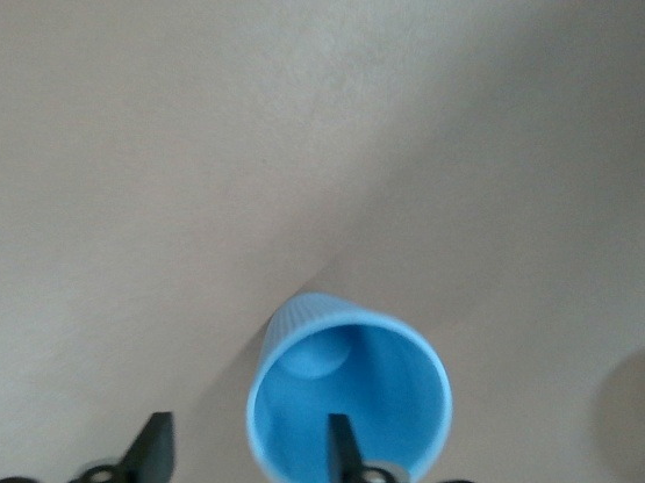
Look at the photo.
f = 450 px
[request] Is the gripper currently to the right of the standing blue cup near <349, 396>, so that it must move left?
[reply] No.
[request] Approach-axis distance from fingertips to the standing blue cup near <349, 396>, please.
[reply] Approximately 0.091 m.
